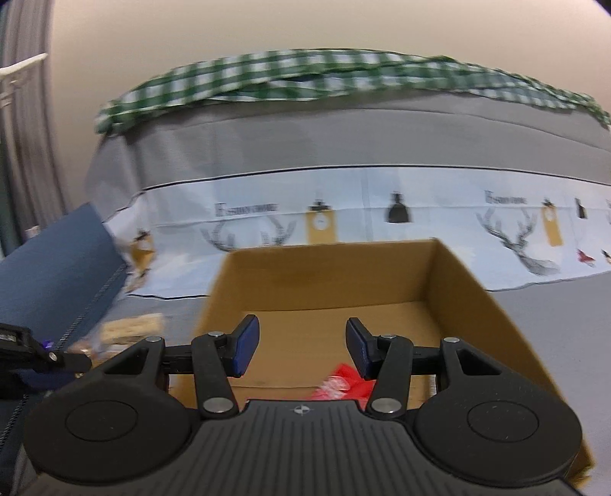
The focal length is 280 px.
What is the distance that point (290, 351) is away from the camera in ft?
1.106

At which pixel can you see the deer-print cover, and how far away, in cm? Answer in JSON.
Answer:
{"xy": [344, 214], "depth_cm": 58.5}

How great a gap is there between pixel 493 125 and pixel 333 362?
65.6 cm

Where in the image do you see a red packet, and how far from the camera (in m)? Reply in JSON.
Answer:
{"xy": [342, 384], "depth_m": 0.275}

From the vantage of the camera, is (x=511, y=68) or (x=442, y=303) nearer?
(x=442, y=303)

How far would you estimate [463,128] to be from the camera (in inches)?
21.13

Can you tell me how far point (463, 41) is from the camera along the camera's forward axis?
1.673 ft

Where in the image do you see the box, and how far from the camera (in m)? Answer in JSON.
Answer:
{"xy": [325, 275], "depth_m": 0.373}

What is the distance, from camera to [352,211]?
0.584 metres

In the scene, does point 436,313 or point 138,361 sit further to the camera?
point 436,313

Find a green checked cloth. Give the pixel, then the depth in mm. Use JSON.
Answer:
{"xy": [306, 76], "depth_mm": 510}

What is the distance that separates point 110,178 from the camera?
1.712 ft

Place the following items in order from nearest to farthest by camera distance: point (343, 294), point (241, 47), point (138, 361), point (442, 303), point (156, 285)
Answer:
point (138, 361), point (442, 303), point (343, 294), point (156, 285), point (241, 47)

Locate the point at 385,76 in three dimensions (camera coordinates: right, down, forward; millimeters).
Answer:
(177, -389, 509)

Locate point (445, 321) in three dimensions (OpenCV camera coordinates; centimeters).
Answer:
(18.7, 8.6, 33.3)

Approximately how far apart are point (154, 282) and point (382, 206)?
493 mm

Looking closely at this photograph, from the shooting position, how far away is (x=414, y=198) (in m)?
0.576

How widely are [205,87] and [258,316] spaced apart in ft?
1.577

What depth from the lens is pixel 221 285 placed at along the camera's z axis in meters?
0.304

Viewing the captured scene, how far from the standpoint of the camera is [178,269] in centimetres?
56.2

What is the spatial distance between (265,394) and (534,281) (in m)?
0.543
